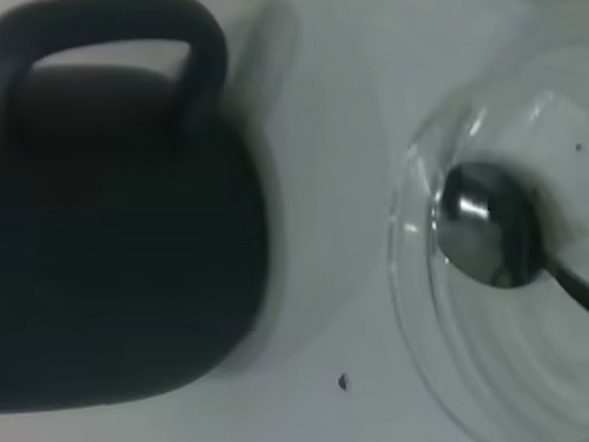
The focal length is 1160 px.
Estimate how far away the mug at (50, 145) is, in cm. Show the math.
Physical span ~ 10.1 cm
Endpoints: (37, 2), (75, 406)
Span in pixels = sqrt((75 - 37)**2 + (406 - 2)**2) = 406 px
Distance from the camera = focal length * physical span / span in pixels = 1160 * 10.1 / 406 = 28.9 cm
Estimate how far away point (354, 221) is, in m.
0.28
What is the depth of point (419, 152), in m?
0.26
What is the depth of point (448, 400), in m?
0.27
